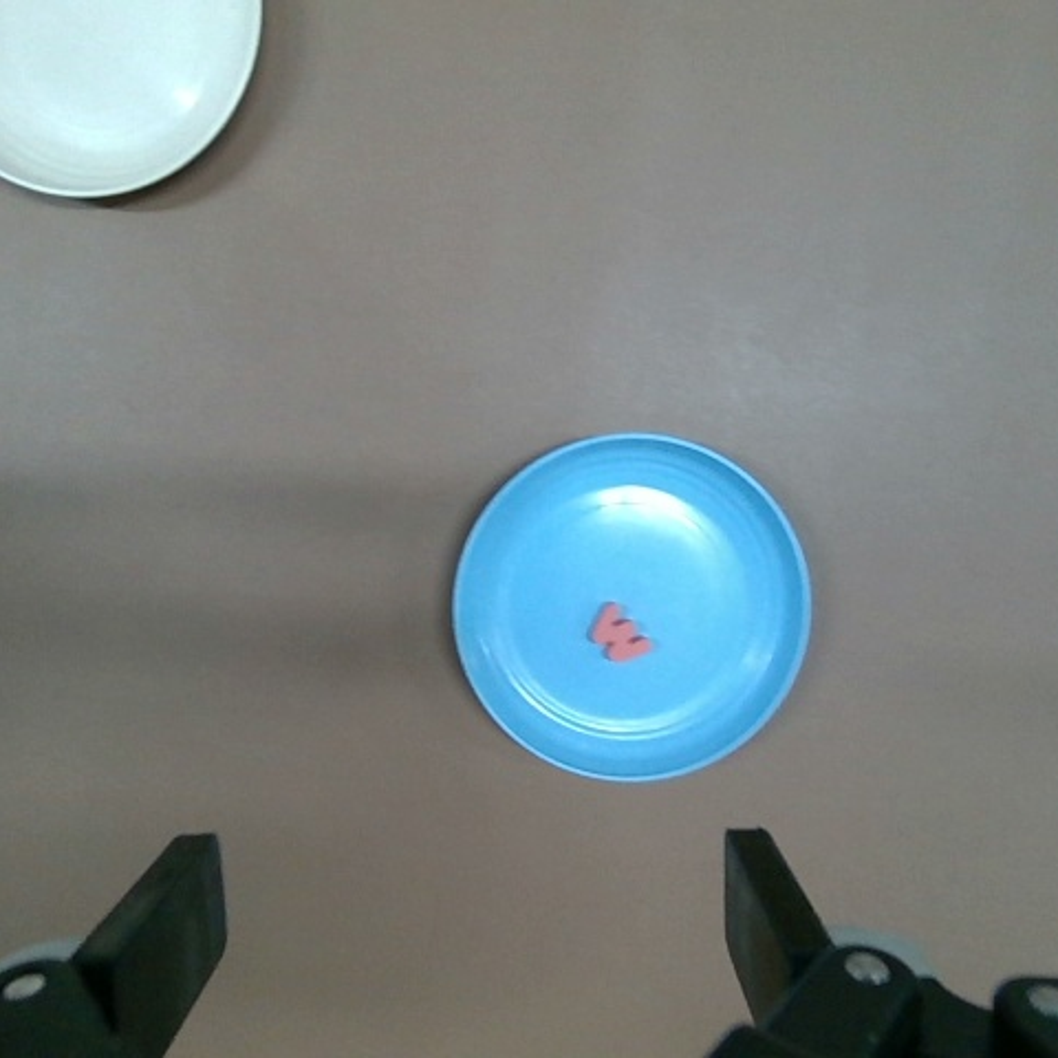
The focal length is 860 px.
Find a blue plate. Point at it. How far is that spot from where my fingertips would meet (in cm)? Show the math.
Where the fingertips would meet: at (475, 843), depth ≈ 16.4 cm
Blue plate: at (631, 594), depth ≈ 49.2 cm
Ahead = object depth − fingertip depth = 49.2 − 16.4 = 32.8 cm
Right of the fingertips ≈ 6.8 cm
Down from the fingertips ≈ -2.4 cm
Straight-line distance = √(ahead² + right² + down²) = √(32.8² + 6.8² + (-2.4)²) = 33.6 cm
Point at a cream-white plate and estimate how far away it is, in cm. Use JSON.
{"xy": [73, 98], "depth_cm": 46.9}
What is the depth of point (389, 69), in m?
0.468
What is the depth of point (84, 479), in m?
0.498
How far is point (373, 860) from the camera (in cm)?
52.1
